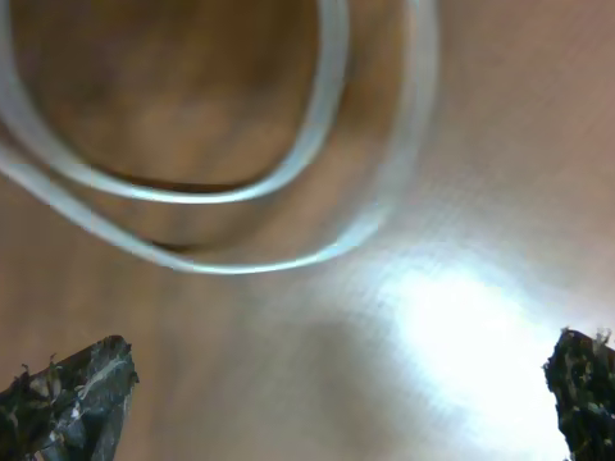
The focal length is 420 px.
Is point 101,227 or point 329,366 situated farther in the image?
point 329,366

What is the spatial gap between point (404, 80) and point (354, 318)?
0.090 m

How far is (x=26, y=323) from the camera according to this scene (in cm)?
15.5

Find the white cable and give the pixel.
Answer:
(235,266)

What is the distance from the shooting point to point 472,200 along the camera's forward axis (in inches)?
5.90

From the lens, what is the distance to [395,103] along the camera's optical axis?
13.6 cm

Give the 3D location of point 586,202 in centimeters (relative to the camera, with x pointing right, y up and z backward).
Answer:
(10.8, 1.1, -15.3)

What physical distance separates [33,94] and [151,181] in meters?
0.041

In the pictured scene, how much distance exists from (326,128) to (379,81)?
0.076ft

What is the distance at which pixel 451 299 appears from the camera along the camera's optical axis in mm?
163

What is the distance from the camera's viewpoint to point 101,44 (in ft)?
0.408

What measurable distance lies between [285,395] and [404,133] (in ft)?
0.379

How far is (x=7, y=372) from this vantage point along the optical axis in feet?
0.530

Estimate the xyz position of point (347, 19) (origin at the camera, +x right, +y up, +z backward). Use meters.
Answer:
(0.013, 0.065, -0.126)

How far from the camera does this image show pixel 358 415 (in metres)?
0.181

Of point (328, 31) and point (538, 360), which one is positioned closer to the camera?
point (328, 31)

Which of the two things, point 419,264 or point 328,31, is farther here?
point 419,264

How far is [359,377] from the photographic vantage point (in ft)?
0.572
